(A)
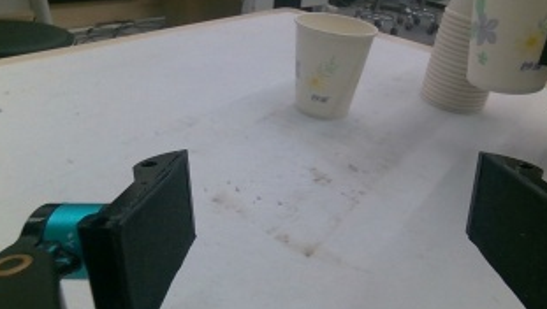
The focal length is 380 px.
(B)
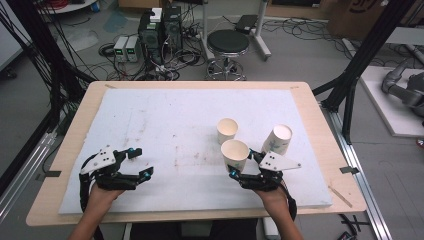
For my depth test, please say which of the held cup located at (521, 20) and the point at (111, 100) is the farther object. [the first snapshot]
the point at (111, 100)
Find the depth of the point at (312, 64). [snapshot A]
~13in
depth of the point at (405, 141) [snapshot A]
~13in
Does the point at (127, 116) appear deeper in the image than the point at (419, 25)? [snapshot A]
no
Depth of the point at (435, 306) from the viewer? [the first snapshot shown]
~7in
